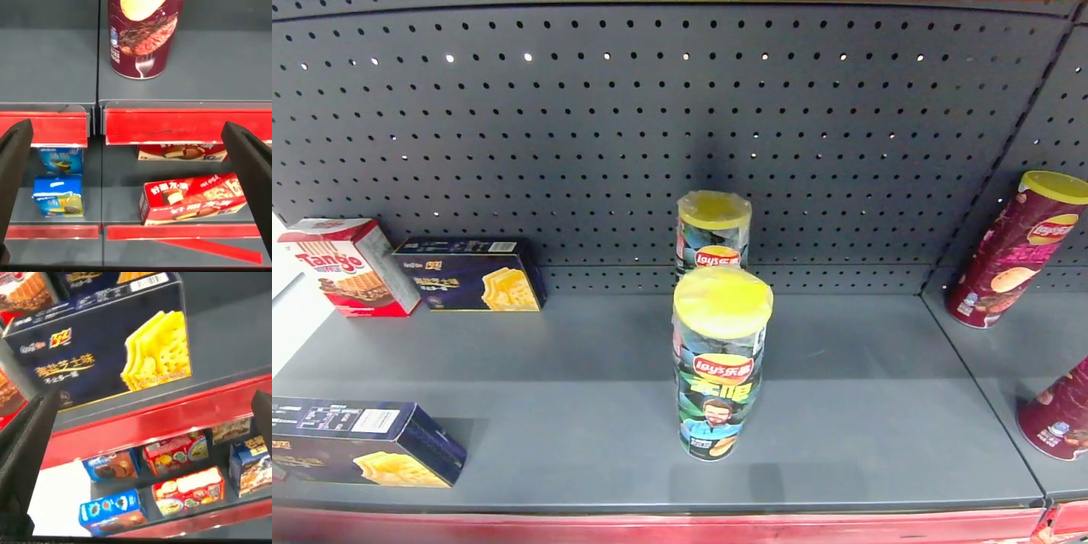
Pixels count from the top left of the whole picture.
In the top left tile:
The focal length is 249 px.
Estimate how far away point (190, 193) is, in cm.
54.2
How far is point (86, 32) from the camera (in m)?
0.349
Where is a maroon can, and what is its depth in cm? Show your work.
Position in the image: (143, 30)
Opposite edges: (109, 39), (171, 39)
Span in pixels = 171 - 109 = 62 px
Actual span ≈ 6.8 cm
Depth = focal length · actual span / span in pixels = 249 · 6.8 / 62 = 27.3 cm
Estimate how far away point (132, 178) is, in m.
0.678
